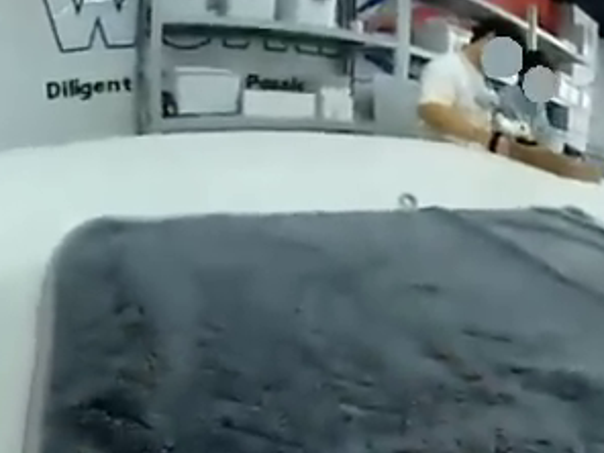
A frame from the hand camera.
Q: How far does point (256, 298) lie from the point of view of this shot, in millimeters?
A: It's 231 mm away.
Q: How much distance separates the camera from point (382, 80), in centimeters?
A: Depth: 191.8 cm.
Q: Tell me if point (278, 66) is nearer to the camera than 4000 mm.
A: yep
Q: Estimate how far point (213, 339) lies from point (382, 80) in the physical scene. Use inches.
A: Just about 75.8 in.
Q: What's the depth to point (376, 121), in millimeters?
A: It's roughly 1969 mm from the lens.
